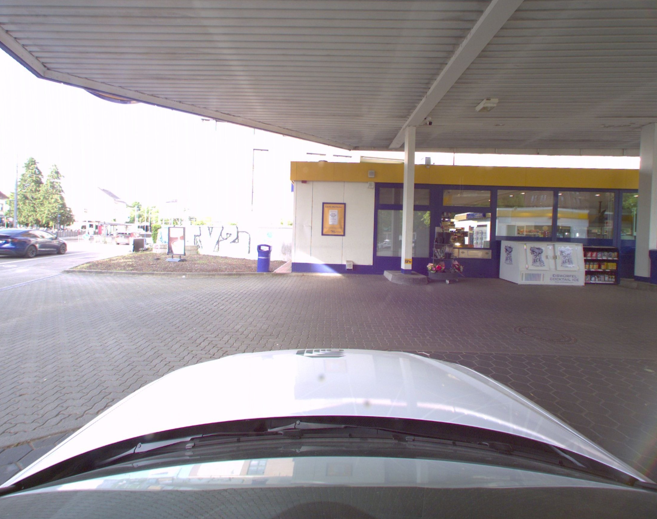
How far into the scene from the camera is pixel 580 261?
28.2 ft

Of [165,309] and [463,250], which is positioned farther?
[463,250]

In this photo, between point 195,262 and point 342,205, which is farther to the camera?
point 195,262

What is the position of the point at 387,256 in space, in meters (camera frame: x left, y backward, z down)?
(-1.89, -9.43, -0.10)

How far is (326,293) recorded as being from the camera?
704 centimetres

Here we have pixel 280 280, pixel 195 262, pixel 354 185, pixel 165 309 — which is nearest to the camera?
pixel 165 309

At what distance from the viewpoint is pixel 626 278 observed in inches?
362

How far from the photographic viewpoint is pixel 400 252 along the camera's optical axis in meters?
9.47

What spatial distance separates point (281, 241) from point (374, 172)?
6.62 meters

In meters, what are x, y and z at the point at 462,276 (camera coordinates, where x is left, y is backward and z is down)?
(-4.18, -9.40, 0.51)

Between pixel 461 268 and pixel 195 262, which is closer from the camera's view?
pixel 461 268

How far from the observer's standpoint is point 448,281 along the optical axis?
335 inches

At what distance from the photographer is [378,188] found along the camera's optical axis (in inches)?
364

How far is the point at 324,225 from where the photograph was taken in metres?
9.29

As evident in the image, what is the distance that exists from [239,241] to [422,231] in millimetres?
10305

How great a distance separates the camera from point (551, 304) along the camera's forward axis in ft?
21.5

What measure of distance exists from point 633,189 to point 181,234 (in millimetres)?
16362

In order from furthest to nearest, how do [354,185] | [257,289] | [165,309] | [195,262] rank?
[195,262], [354,185], [257,289], [165,309]

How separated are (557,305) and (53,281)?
14.0m

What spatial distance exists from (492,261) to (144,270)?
11.8 m

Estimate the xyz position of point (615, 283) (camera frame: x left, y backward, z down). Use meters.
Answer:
(-8.45, -9.03, 0.66)

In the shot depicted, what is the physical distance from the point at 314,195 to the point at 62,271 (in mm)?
10428

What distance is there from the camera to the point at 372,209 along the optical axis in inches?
367
